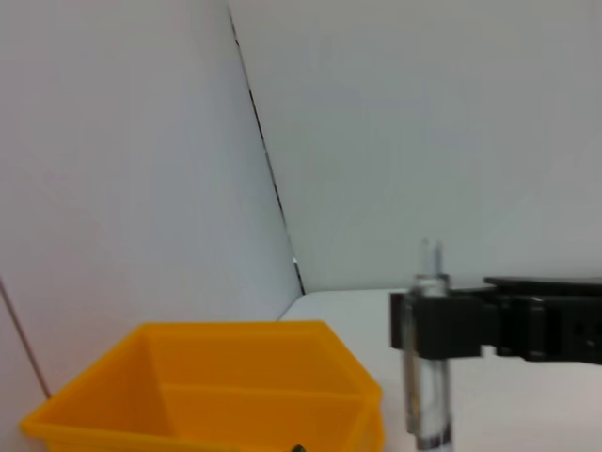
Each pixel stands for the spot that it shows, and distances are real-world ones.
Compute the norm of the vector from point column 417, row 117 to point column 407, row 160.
Estimated: 0.051 m.
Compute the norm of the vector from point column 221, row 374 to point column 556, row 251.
Estimated: 0.385 m.
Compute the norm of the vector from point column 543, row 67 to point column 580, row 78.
Estimated: 0.036 m.
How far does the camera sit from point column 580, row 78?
Maybe 0.553 m.
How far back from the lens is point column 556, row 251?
Depth: 0.625 m.
